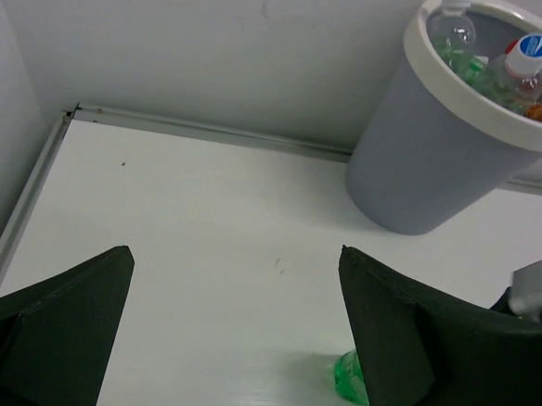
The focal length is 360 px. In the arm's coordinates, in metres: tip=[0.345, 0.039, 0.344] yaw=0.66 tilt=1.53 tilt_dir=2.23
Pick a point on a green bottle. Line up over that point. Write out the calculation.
Green bottle: at (349, 379)
Spot straight below the gripper: (186, 404)
Offset right in the picture ~ 0.184 m
Offset up in the picture ~ 0.024 m
Picture right, in the arm's axes = (cos(yaw), sin(yaw)) = (cos(0.66), sin(0.66)) = (0.790, 0.613)
Picture up, in the arm's axes = (-sin(yaw), cos(yaw)) = (-0.613, 0.790)
Move = offset right * picture right + offset up * picture up = 0.184 * (0.790, 0.613) + 0.024 * (-0.613, 0.790) = (0.131, 0.132) m
Target = tip + move = (0.345, 0.039) + (0.131, 0.132) = (0.476, 0.171) m
Distance to move = sqrt(0.131**2 + 0.132**2) = 0.186 m
Lined up to begin with (within 0.02 m)? 0.186 >= 0.02, so no
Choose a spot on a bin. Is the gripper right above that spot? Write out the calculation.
Bin: at (437, 145)
Spot straight below the gripper: (186, 404)
Offset right in the picture ~ 0.265 m
Offset up in the picture ~ 0.252 m
Picture right, in the arm's axes = (cos(yaw), sin(yaw)) = (cos(0.66), sin(0.66)) = (0.790, 0.613)
Picture up, in the arm's axes = (-sin(yaw), cos(yaw)) = (-0.613, 0.790)
Move = offset right * picture right + offset up * picture up = 0.265 * (0.790, 0.613) + 0.252 * (-0.613, 0.790) = (0.055, 0.362) m
Target = tip + move = (0.345, 0.039) + (0.055, 0.362) = (0.400, 0.401) m
Distance to move = sqrt(0.055**2 + 0.362**2) = 0.366 m
Lined up (within 0.02 m)? 0.366 >= 0.02, so no
